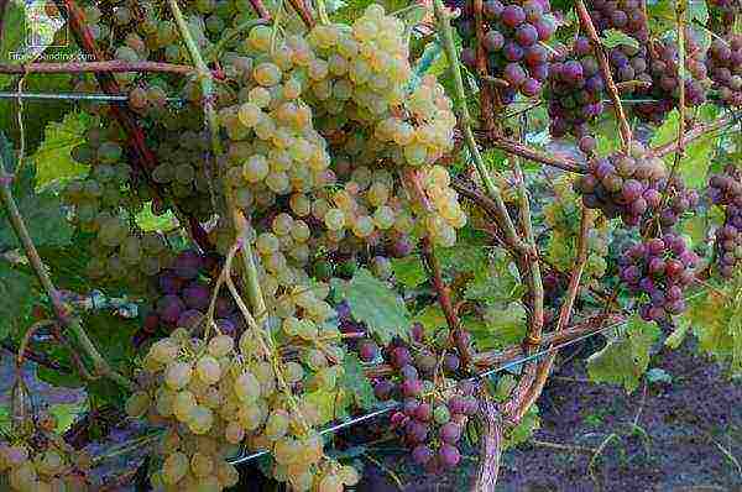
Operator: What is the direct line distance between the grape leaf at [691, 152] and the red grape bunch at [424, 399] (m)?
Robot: 0.73
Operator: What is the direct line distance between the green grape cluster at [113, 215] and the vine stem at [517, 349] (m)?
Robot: 0.65
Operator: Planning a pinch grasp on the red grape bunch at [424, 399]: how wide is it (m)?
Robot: 0.10
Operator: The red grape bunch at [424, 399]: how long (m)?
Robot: 0.16
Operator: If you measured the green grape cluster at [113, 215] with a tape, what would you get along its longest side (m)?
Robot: 0.16
